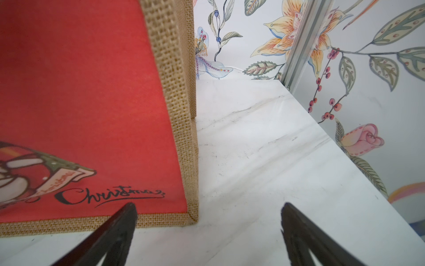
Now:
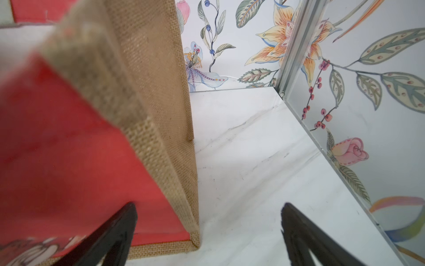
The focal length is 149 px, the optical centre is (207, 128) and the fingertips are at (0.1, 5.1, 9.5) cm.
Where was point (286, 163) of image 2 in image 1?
[294, 146]
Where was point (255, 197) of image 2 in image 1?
[262, 176]
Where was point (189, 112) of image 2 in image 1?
[193, 92]
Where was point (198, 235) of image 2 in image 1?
[197, 208]
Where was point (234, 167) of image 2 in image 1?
[239, 146]
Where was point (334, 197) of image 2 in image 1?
[348, 181]
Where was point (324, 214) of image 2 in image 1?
[339, 197]
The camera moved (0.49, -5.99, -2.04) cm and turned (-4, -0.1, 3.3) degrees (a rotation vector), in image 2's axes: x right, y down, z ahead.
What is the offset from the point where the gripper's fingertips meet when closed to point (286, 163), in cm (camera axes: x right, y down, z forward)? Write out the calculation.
In image 1: (294, 146)
Lens distortion: small
With the camera's turn undone = (294, 146) rotated by (4, 0.1, -3.3) degrees = (295, 131)
Disparity in y = 131 - 163 = -32 px
Pixels from centre = 131 - 128 = 3 px
Depth = (focal length * move down - pixels from centre * move ahead) / disparity = (149 * (-5.99) - 3 * (-2.04)) / (-32) = (-892.51 - (-6.12)) / (-32) = -886.39 / (-32) = 27.7 cm
Right of the camera ≈ 14.6 cm
Down from the camera ≈ 6.2 cm
From the fingertips = (right, down, depth) - fingertips = (14.6, 6.2, 27.7) - (0.1, 5.1, 9.5) = (14.5, 1.1, 18.2) cm
Between the fingers? no
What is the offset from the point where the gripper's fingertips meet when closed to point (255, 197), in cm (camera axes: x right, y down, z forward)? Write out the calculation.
In image 1: (262, 176)
Lens distortion: small
With the camera's turn undone = (262, 176) rotated by (4, 0.1, -3.3) degrees = (264, 162)
Disparity in y = 162 - 197 = -35 px
Pixels from centre = 162 - 128 = 34 px
Depth = (focal length * move down - pixels from centre * move ahead) / disparity = (149 * (-5.99) - 34 * (-2.04)) / (-35) = (-892.51 - (-69.36)) / (-35) = -823.15 / (-35) = 23.5 cm
Right of the camera ≈ 7.6 cm
Down from the camera ≈ 10.3 cm
From the fingertips = (right, down, depth) - fingertips = (7.6, 10.3, 23.5) - (0.1, 5.1, 9.5) = (7.5, 5.2, 14.0) cm
Between the fingers? no
